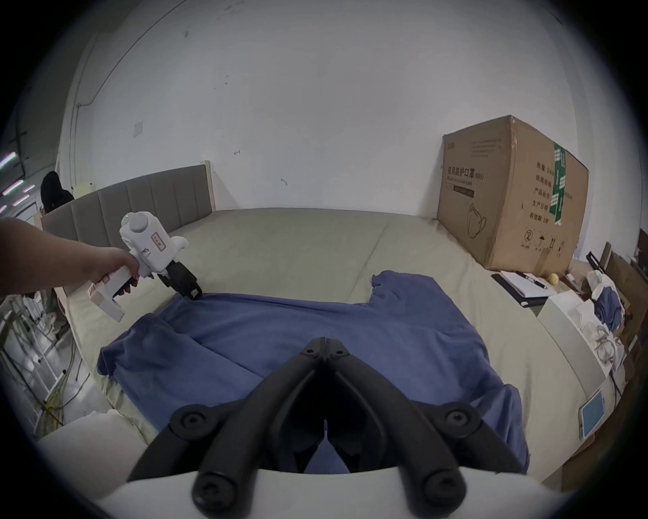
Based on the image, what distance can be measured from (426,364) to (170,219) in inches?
50.87

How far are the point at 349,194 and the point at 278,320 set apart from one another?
3.064ft

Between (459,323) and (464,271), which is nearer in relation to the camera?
(459,323)

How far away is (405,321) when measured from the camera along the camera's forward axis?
308 mm

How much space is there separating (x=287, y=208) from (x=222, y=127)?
2.545 ft

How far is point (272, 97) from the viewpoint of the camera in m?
0.87

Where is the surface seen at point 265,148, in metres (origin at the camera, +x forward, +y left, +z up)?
(1.033, 0.367, 0.696)

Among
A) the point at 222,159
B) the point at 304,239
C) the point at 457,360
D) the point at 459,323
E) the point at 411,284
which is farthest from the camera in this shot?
the point at 222,159

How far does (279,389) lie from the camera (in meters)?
0.06

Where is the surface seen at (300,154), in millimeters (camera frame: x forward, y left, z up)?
(1021, 138, 619)

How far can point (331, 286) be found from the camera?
418 millimetres

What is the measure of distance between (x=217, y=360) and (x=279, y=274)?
0.27m

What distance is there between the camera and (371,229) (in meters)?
0.77

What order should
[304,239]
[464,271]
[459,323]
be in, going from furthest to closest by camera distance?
[304,239], [464,271], [459,323]

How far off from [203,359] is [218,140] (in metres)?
1.40

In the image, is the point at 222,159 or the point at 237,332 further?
the point at 222,159

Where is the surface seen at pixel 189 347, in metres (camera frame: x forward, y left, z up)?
(0.238, 0.216, -0.140)

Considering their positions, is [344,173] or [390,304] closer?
[390,304]

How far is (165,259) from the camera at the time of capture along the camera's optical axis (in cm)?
27.6

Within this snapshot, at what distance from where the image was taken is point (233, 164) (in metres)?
1.11

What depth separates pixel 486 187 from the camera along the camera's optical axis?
476 millimetres

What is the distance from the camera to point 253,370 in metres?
0.23

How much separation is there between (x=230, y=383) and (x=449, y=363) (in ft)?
1.02
